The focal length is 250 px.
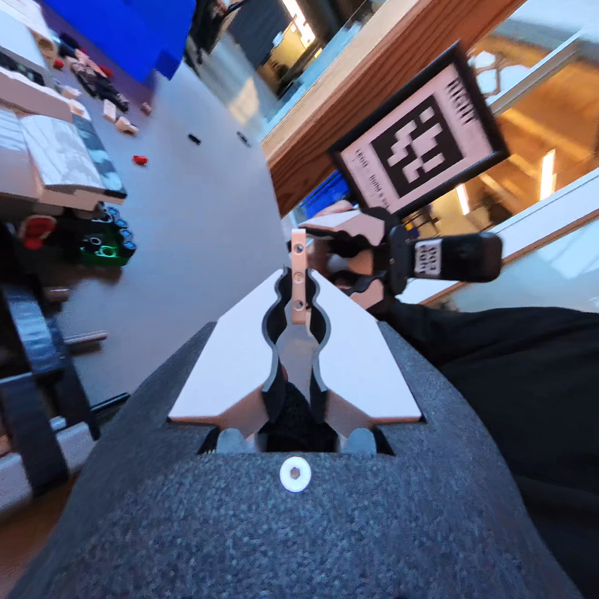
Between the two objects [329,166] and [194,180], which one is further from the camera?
[329,166]

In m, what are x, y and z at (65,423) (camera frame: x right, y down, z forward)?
(-0.087, 0.046, 0.094)

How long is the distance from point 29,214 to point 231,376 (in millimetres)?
95

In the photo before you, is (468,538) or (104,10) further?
(104,10)

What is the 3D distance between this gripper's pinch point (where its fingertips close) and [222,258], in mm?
115

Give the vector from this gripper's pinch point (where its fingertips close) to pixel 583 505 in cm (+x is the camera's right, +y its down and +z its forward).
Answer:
(24.5, 19.2, 6.4)

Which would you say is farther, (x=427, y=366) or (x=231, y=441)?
(x=427, y=366)

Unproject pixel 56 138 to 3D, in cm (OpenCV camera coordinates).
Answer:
(-8.9, -5.9, 9.2)

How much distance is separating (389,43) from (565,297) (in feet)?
5.352

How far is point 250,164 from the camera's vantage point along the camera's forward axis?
1.469ft

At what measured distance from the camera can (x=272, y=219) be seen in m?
0.396

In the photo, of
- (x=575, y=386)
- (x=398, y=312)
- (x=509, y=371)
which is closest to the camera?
(x=575, y=386)

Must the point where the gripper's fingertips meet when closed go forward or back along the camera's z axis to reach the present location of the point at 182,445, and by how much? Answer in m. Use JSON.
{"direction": "back", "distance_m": 0.095}

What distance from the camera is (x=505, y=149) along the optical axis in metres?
0.522

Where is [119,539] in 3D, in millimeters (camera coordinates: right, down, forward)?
(-30, 40, 41)

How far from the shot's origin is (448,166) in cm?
56.3

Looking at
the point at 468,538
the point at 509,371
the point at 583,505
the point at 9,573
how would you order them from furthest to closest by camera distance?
the point at 509,371 > the point at 583,505 > the point at 9,573 > the point at 468,538

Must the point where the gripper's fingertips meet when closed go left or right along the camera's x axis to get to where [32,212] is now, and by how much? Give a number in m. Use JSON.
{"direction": "left", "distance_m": 0.097}

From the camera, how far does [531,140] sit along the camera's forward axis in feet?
11.082

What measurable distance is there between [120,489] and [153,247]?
0.541ft

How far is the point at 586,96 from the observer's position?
2846mm

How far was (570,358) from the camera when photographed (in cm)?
28.7

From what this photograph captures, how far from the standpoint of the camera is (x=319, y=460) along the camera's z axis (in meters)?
0.052

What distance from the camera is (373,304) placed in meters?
0.240

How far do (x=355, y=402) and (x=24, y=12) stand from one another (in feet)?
0.660

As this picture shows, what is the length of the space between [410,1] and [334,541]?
924 mm

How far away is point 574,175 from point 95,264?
4.891 metres
